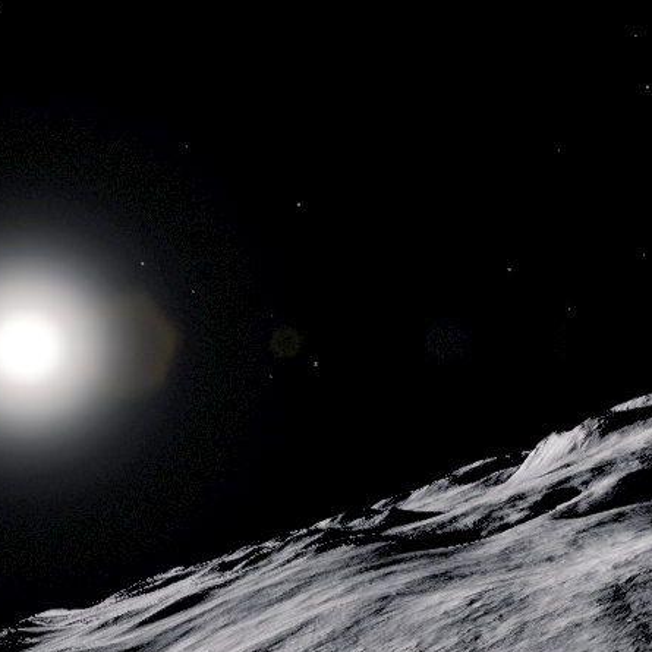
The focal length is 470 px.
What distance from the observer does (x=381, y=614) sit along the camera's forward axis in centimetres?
6749

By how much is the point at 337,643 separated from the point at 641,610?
3926 centimetres

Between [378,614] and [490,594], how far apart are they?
18.0 metres

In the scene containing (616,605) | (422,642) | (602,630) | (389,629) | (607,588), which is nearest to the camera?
(602,630)

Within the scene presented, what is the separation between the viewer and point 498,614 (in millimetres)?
49447

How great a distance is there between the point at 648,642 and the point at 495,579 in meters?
45.3

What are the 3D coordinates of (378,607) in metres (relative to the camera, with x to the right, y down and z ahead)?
(8.89, 45.73, 72.83)

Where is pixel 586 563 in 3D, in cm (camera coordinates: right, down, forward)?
(3816, 3498, 6415)

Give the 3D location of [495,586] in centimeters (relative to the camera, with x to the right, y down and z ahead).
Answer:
(2501, 3839, 6490)

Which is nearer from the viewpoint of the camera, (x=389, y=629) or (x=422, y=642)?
(x=422, y=642)

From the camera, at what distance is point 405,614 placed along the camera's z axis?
2491 inches

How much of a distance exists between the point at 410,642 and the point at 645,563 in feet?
92.0

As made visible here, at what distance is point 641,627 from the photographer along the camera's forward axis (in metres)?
35.4

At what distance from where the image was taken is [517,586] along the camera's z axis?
59333 mm

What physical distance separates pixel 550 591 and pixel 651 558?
12.4 meters

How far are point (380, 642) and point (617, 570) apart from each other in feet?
96.1

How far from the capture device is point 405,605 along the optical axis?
68874 mm

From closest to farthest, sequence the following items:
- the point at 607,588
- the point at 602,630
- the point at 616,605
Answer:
the point at 602,630 → the point at 616,605 → the point at 607,588

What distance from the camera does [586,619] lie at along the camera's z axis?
4041 cm

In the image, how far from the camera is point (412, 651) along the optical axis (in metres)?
48.7

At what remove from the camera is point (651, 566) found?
47712 mm

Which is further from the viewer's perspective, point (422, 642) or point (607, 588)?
point (422, 642)
